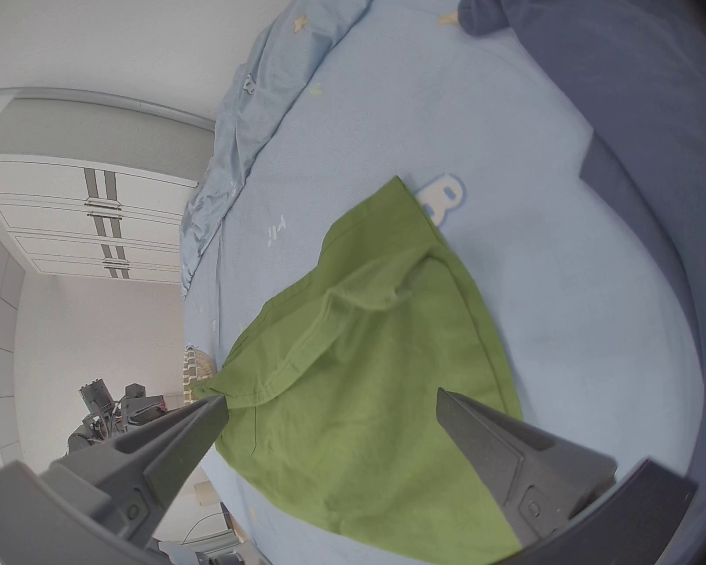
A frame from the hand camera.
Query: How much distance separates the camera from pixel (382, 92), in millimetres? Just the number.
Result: 191
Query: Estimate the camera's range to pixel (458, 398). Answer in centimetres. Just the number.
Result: 7.9
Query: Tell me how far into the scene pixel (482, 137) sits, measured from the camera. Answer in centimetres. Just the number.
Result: 12.8
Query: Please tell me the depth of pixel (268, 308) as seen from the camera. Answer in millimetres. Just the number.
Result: 294
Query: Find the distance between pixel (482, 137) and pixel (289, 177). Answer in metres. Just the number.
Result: 0.258
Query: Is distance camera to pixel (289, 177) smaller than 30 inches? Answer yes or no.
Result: Yes.
